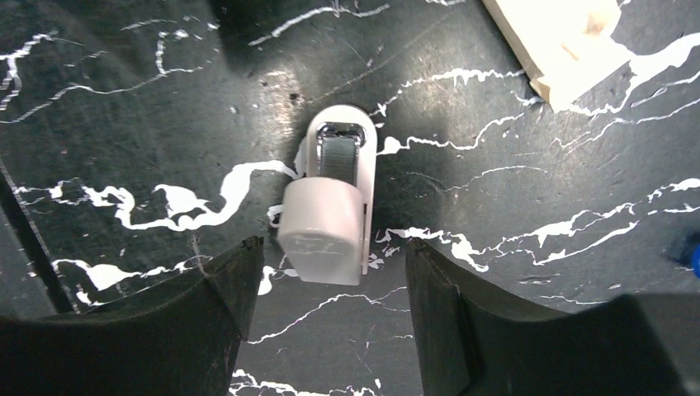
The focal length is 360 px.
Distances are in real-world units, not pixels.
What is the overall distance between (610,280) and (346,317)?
0.398ft

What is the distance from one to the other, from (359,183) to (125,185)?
0.355ft

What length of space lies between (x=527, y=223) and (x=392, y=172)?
0.205 ft

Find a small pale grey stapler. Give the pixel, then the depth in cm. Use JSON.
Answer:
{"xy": [328, 206], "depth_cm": 9.0}

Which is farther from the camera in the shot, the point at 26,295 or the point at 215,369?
the point at 26,295

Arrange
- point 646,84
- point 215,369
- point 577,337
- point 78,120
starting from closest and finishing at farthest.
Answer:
point 577,337, point 215,369, point 646,84, point 78,120

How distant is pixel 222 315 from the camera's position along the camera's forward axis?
101mm

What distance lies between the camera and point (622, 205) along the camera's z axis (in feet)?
0.48

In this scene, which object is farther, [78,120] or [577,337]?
[78,120]

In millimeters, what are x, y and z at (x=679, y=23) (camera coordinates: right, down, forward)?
(116, -63, 125)

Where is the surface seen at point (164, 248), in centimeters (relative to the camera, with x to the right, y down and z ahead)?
(-8.9, 2.3, 17.0)

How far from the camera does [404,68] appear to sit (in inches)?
5.38

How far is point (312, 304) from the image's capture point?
0.17m

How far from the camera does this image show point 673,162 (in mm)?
140

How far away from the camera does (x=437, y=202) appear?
0.15m

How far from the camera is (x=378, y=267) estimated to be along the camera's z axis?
0.543 feet

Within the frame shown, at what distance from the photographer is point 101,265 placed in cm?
17.6

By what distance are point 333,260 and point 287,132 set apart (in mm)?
67
